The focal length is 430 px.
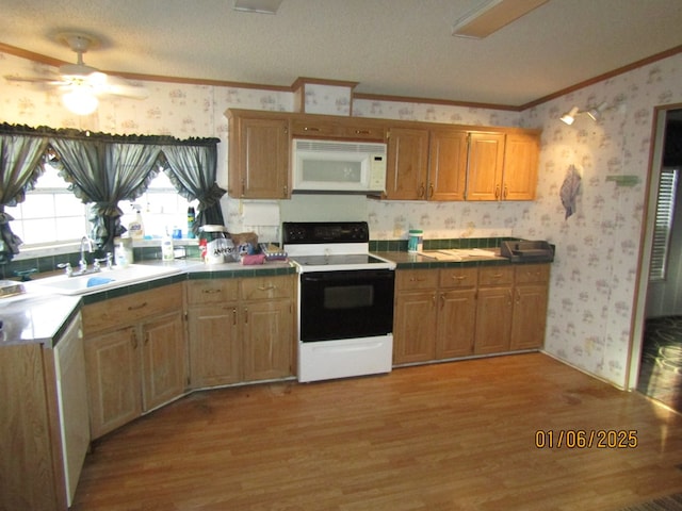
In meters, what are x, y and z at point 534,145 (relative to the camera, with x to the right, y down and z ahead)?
(1.86, -1.06, 4.16)

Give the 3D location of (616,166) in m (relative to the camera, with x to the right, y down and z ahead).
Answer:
(2.16, -0.70, 3.39)

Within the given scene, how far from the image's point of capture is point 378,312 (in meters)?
3.46

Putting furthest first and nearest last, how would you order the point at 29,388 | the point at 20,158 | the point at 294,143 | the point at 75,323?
the point at 294,143
the point at 20,158
the point at 75,323
the point at 29,388

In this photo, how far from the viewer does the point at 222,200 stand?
146 inches

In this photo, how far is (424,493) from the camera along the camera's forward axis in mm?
2182

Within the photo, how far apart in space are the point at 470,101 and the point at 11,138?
12.3ft

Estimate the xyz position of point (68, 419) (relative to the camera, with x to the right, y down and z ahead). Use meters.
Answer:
(-1.25, 0.76, 1.98)

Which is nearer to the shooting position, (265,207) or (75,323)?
(75,323)

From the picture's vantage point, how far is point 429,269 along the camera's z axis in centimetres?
364

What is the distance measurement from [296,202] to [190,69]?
1310mm

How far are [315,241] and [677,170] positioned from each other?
167 inches

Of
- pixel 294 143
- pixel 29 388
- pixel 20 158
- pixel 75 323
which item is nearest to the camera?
pixel 29 388

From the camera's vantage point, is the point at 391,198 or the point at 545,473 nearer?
the point at 545,473

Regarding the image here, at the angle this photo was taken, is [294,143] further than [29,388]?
Yes

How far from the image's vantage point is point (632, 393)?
3293mm

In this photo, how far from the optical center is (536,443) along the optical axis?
262cm

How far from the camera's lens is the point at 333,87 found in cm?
355

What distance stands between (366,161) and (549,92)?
184 cm

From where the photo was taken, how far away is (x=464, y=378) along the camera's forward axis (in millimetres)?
3531

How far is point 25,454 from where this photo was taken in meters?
1.83

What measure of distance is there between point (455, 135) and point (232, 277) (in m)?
2.31

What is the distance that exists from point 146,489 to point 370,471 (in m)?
1.15
